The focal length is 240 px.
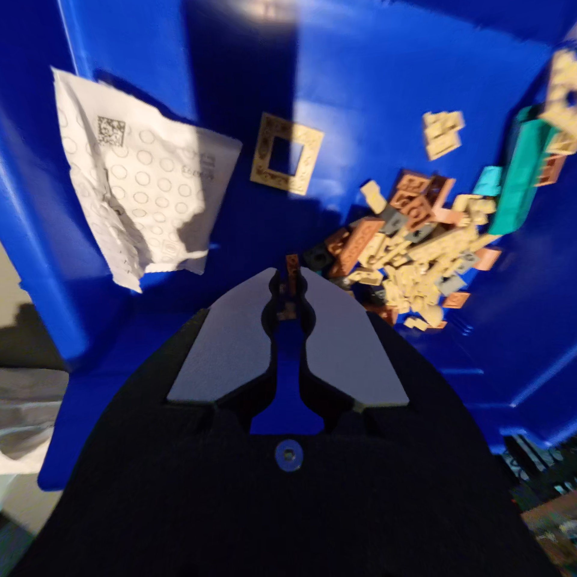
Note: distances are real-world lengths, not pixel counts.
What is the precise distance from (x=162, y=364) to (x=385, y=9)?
0.551ft

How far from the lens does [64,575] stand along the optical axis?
3.6cm

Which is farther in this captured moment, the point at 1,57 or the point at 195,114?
the point at 195,114

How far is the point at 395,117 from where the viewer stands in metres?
0.128

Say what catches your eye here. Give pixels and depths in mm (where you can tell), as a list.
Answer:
- small brown brick [291,265]
- torn bag [137,181]: 110 mm

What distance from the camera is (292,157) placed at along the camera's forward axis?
13.3 centimetres

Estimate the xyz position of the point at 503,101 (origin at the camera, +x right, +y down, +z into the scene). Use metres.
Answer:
(0.116, -0.101, 0.130)

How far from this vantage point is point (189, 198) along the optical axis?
123 mm

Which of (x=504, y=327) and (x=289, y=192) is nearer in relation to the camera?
(x=289, y=192)

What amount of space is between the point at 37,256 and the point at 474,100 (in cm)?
22.2

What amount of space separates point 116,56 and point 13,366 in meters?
0.240

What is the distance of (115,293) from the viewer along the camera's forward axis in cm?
15.1

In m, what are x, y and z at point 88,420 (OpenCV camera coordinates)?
(-0.102, 0.067, 0.123)

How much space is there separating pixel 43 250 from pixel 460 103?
0.211 metres

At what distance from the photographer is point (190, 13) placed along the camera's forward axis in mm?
100

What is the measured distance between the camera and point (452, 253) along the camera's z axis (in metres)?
0.169

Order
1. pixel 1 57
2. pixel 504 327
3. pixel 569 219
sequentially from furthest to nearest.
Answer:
pixel 504 327
pixel 569 219
pixel 1 57

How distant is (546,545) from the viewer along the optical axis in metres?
1.394
